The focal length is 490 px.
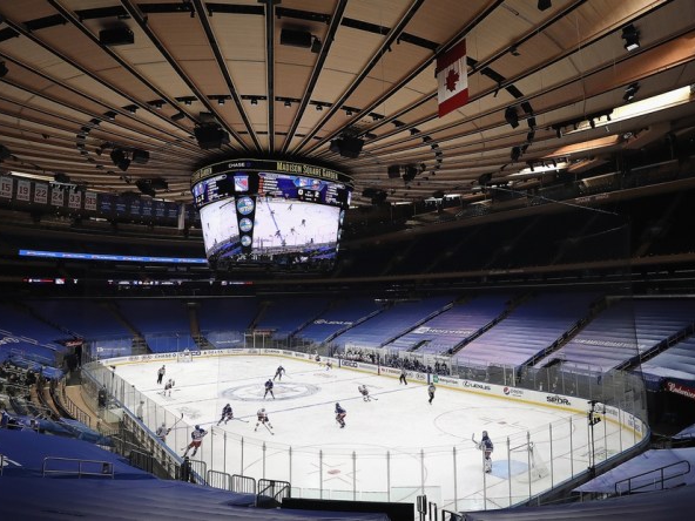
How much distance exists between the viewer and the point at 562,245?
2073 cm

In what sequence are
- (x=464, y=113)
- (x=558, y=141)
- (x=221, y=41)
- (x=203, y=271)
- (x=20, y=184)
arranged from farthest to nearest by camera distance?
(x=203, y=271), (x=20, y=184), (x=558, y=141), (x=464, y=113), (x=221, y=41)

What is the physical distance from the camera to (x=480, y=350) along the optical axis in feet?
90.2

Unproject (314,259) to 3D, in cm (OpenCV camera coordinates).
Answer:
(-108, -2, 1595)

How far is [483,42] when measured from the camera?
24.5 feet

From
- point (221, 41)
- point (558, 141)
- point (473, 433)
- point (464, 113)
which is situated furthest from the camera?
point (473, 433)

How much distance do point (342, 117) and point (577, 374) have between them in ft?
41.8

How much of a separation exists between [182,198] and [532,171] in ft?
48.9

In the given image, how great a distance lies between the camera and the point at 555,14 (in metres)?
6.68

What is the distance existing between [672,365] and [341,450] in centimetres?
1304

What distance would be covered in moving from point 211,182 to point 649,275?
24704 mm

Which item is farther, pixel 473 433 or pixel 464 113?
pixel 473 433

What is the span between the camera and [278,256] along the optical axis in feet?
48.8

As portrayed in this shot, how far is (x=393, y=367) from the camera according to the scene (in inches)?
1132

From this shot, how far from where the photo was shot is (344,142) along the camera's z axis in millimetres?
11283

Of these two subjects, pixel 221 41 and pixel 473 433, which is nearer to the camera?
pixel 221 41

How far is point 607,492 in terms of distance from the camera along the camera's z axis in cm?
974

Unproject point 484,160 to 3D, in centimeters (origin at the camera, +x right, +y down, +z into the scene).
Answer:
(422, -309, 1519)

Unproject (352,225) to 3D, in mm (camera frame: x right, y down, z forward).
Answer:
(422, -2736, 39092)

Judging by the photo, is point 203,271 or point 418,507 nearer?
point 418,507

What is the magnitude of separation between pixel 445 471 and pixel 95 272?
41526 millimetres

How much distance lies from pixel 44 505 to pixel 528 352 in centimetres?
2309

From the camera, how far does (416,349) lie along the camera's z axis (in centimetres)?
3044
